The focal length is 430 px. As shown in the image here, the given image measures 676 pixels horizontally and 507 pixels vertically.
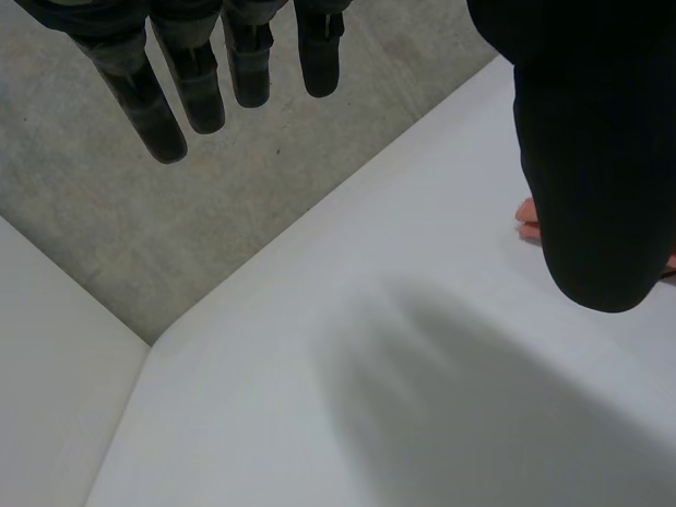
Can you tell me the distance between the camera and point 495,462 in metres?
0.163

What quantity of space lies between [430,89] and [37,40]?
54.7 cm

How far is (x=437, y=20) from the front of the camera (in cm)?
64.3

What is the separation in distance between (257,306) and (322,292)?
11.6cm

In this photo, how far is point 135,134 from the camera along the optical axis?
603mm

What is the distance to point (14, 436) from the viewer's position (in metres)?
0.379

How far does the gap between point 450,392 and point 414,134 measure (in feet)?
1.595

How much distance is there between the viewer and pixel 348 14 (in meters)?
0.617

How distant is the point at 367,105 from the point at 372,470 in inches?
22.21

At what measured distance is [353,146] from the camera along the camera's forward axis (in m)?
0.670

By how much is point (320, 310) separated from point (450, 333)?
148 mm

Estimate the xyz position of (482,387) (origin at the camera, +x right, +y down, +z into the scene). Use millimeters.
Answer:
(65, 61, 194)

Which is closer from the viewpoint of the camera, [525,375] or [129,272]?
[525,375]

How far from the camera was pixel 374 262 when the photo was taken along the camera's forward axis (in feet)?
1.221

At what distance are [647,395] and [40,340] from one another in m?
0.565

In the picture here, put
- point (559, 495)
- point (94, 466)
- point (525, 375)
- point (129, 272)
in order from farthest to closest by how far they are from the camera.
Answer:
1. point (129, 272)
2. point (94, 466)
3. point (525, 375)
4. point (559, 495)

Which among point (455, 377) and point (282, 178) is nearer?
point (455, 377)

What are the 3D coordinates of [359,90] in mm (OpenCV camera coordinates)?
(33, -247, 648)

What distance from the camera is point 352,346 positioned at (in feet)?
0.949

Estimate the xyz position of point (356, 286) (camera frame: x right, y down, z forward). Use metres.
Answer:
(0.015, 0.028, 0.357)

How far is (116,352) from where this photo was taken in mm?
590

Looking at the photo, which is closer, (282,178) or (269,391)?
(269,391)

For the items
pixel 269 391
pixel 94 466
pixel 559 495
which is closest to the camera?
pixel 559 495
